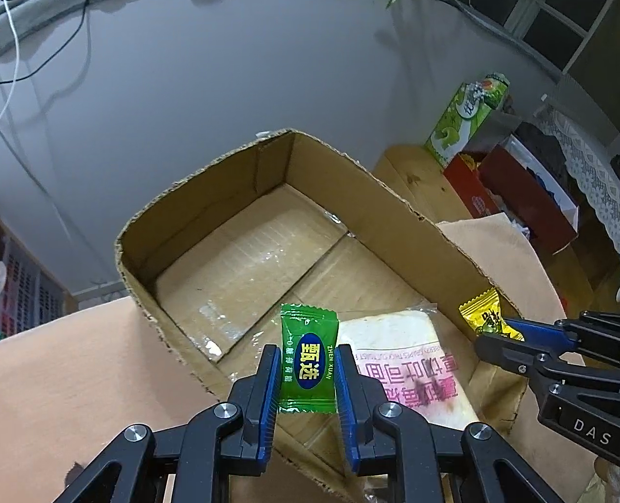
Q1. In this picture, how far from the camera is the surface at (324, 200)?
A1. 10.0 inches

Q2. I want to know how far the surface at (324, 200) is from the surface at (469, 269).
A2. 5.2 inches

Q3. Depth reading at the surface at (227, 98)?
A3. 18.8 inches

Q4. what depth is the surface at (129, 72) at
A4. 13.6 inches

